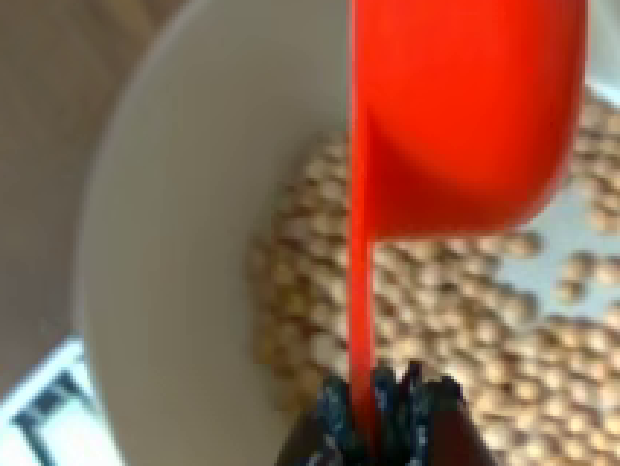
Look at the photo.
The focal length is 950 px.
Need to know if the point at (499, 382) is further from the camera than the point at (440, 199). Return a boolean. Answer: True
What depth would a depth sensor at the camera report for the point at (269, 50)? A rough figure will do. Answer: It's about 23 centimetres away.
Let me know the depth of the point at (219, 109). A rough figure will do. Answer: Depth: 23 centimetres.
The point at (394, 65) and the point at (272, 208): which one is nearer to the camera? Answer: The point at (394, 65) is nearer.
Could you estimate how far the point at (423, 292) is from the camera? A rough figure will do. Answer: Roughly 24 centimetres from the viewpoint.
